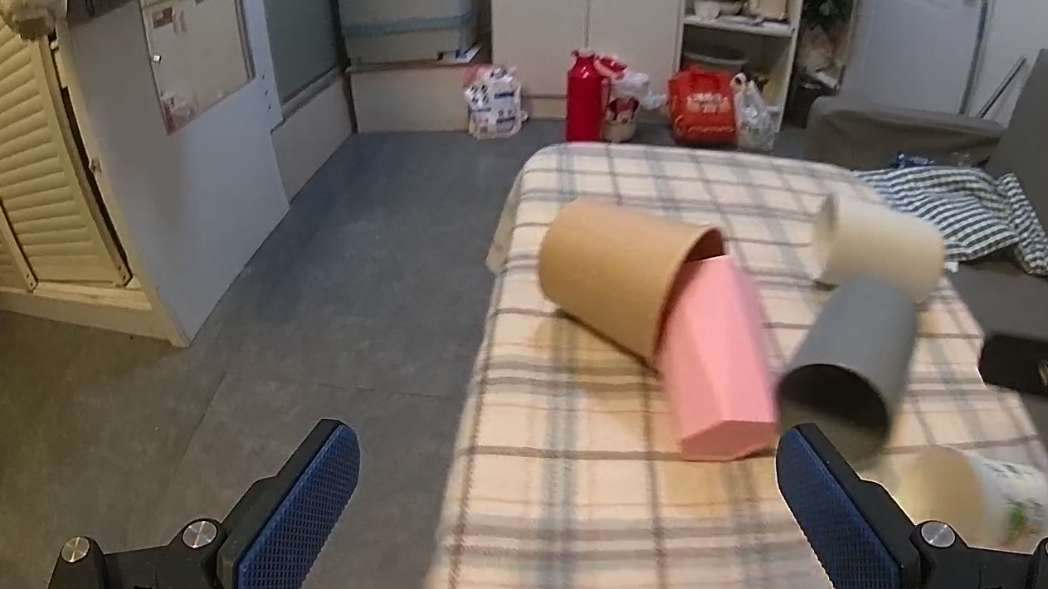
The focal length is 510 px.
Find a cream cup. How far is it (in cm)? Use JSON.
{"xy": [875, 248], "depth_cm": 31.9}
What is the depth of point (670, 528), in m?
0.22
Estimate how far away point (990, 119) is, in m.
0.97
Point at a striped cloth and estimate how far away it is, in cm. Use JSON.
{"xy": [967, 211], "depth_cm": 77.4}
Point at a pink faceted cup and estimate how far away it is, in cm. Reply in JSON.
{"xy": [717, 369], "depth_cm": 23.5}
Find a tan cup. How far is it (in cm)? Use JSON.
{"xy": [622, 277], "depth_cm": 26.7}
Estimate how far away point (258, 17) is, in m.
1.12
